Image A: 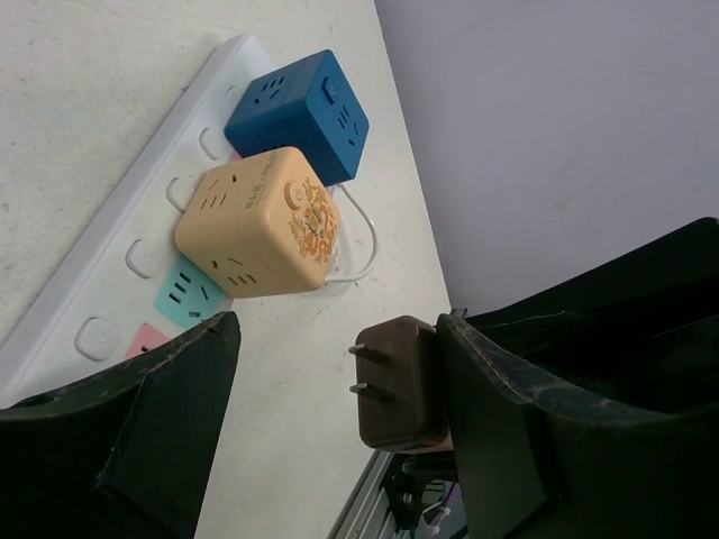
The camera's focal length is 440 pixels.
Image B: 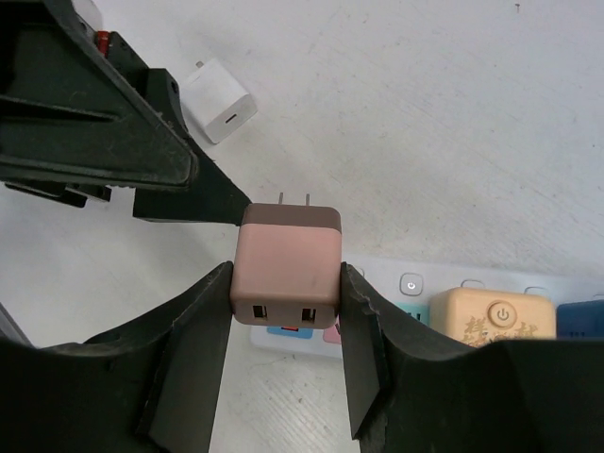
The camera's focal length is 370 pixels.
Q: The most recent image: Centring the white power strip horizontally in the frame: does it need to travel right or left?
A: left
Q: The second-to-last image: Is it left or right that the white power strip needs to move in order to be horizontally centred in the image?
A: right
